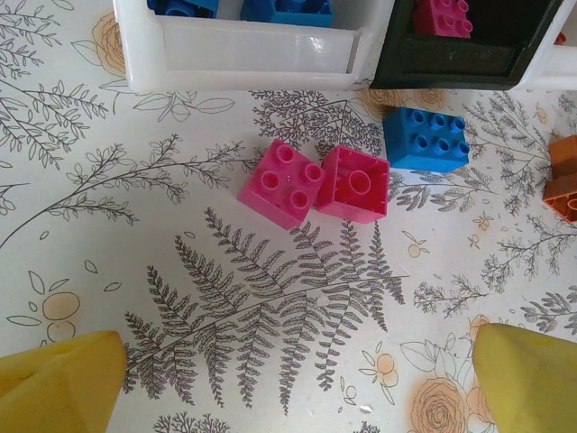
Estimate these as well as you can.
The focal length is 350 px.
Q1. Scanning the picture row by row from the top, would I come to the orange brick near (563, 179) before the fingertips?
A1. Yes.

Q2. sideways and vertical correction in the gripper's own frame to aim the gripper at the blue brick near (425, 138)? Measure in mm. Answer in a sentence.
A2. It's 76 millimeters to the right and 24 millimeters up in the gripper's frame.

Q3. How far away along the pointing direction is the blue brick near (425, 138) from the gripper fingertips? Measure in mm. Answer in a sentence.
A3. That'd be 133 millimeters.

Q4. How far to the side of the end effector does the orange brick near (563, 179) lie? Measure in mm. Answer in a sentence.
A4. It comes to 201 millimeters to the right.

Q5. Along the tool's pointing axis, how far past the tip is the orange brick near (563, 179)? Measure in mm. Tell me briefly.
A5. Looks like 177 millimeters.

